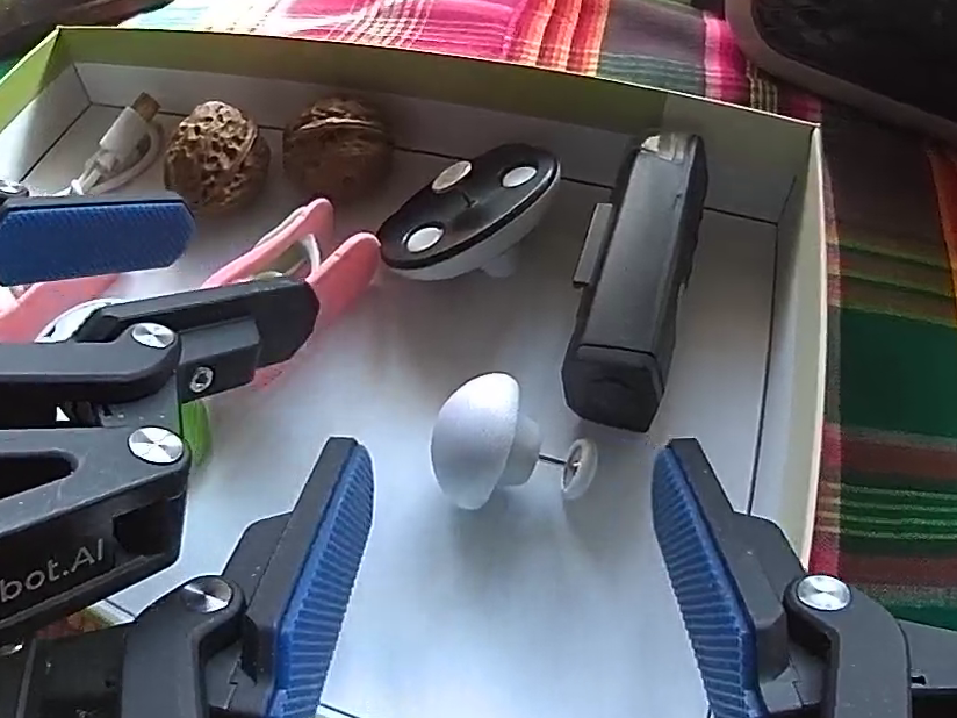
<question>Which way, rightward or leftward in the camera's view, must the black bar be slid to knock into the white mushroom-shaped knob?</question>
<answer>leftward</answer>
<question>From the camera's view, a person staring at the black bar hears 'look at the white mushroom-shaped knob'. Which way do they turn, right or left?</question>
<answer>left</answer>
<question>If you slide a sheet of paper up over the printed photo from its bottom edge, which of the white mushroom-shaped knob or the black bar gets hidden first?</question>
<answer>the white mushroom-shaped knob</answer>
